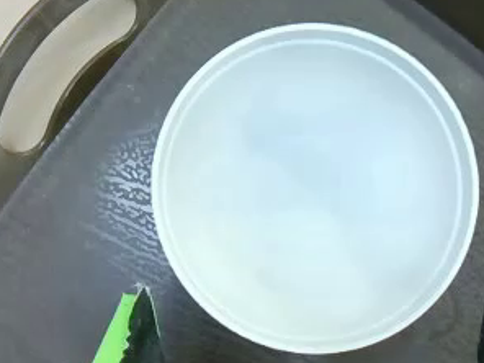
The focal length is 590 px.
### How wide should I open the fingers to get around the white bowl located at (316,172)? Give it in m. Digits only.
0.111

